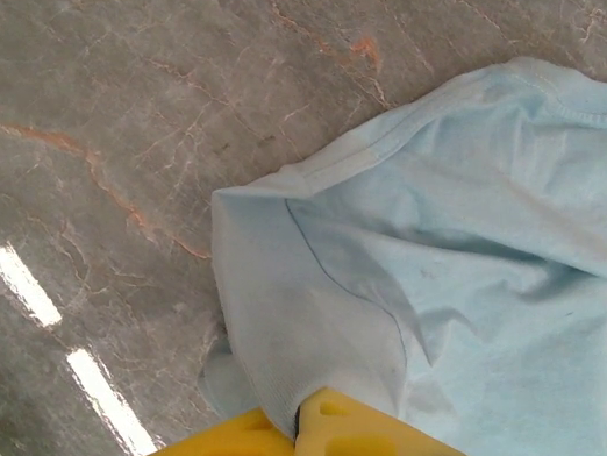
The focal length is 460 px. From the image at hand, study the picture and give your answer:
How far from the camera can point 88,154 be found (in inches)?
8.67

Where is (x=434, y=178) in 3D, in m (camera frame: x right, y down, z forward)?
(0.070, -0.026, 0.248)

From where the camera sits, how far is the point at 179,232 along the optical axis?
0.232 metres

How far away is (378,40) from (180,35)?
0.103 metres

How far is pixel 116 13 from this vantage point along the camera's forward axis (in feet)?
0.720

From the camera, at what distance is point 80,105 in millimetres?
218

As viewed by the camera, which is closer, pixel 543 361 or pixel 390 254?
pixel 390 254

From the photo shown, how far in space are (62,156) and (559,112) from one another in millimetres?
265

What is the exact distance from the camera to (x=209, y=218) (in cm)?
23.4

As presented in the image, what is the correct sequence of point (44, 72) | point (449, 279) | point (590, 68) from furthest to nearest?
1. point (590, 68)
2. point (449, 279)
3. point (44, 72)

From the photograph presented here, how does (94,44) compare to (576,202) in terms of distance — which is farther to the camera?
(576,202)

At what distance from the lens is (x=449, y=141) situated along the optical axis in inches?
9.86

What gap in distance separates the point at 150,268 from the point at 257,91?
0.347ft

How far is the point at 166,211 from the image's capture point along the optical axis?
9.06 inches

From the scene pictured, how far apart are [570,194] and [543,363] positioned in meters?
0.098

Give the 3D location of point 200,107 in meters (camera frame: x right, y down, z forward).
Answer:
(-0.052, -0.060, 0.231)

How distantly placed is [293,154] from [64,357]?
15.6 centimetres

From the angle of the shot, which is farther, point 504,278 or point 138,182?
point 504,278

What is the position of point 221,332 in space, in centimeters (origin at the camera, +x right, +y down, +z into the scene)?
(-4.4, 5.5, 24.0)

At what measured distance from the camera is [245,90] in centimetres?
23.5

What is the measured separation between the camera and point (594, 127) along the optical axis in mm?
269

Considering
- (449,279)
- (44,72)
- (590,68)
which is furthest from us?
(590,68)

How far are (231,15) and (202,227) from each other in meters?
0.108
